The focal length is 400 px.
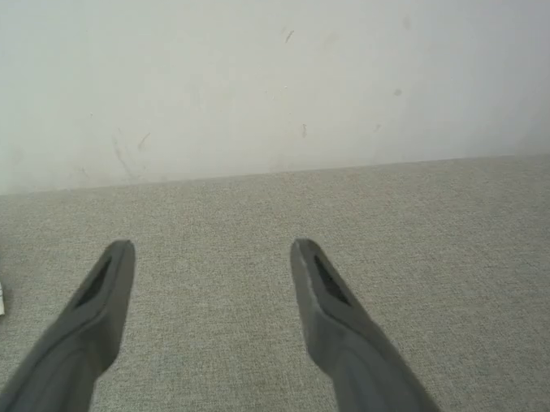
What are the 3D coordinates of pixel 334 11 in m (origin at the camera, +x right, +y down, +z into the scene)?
(0.071, -0.234, 0.482)

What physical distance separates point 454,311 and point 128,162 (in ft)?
1.507

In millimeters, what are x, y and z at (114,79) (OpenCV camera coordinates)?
(-203, -162, 484)

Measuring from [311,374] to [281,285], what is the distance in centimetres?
6.9

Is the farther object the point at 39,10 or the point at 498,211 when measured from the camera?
the point at 39,10

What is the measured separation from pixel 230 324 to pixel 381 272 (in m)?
0.114

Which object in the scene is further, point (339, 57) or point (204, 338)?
point (339, 57)

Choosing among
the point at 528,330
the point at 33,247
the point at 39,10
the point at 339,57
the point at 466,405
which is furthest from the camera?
the point at 339,57

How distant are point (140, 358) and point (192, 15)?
384 mm

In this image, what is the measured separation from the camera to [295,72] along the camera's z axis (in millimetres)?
522

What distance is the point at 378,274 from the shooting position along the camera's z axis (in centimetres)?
29.4

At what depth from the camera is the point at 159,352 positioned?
24.4 cm

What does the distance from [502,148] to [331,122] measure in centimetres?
28.8

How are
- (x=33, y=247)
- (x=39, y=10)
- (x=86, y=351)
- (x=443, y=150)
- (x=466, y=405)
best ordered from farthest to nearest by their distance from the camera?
(x=443, y=150)
(x=39, y=10)
(x=33, y=247)
(x=466, y=405)
(x=86, y=351)

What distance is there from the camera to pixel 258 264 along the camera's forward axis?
0.304 meters

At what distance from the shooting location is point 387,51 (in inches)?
20.70

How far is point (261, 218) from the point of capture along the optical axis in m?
0.358

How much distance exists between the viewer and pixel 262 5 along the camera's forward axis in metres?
0.461

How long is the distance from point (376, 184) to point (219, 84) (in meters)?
0.246

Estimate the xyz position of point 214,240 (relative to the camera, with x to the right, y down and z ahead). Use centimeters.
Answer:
(-5.1, 2.9, 33.3)

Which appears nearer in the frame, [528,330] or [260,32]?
[528,330]

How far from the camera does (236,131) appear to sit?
0.562 meters

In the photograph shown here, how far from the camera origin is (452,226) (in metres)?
0.340
